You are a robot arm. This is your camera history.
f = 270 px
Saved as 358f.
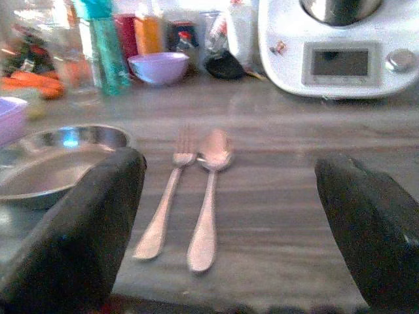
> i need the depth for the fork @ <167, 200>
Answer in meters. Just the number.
0.244
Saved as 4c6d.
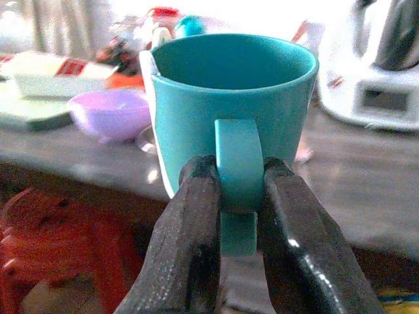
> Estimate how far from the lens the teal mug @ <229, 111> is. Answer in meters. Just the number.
0.095
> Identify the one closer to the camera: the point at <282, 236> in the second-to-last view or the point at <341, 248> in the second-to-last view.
point at <341, 248> in the second-to-last view
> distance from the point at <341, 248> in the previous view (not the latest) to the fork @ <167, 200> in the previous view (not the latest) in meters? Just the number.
0.179
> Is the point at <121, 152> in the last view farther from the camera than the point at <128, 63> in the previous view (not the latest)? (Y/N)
N
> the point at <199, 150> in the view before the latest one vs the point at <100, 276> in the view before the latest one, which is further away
point at <199, 150> in the view before the latest one
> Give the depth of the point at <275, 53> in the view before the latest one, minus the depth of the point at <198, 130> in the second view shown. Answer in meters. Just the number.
0.393
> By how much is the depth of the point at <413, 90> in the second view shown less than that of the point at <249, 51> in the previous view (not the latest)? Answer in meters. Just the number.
0.120
